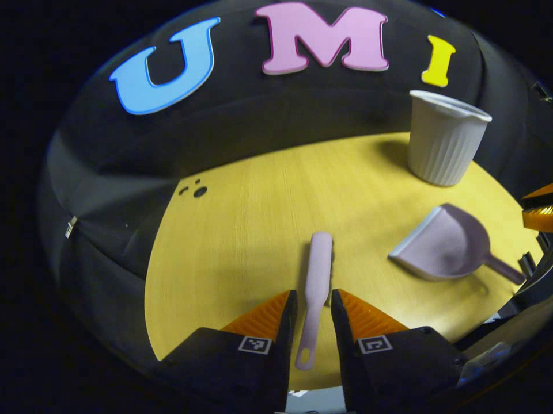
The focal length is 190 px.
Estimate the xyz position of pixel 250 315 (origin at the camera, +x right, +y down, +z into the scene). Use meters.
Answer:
(-0.020, 0.076, 0.096)

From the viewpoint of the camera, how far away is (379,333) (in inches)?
2.40

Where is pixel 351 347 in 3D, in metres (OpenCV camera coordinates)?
(0.030, 0.074, 0.055)

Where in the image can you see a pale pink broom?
(318, 269)

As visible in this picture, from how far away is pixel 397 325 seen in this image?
0.062 metres

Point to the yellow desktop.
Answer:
(252, 230)

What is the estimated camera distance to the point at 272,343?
0.208 feet

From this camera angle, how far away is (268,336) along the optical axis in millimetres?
73

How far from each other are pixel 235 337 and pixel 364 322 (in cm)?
7.0

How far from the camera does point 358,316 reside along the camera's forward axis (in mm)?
83

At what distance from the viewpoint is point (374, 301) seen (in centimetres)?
19.0

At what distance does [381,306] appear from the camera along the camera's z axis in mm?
182

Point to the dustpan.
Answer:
[449,244]

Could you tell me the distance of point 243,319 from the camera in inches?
3.59
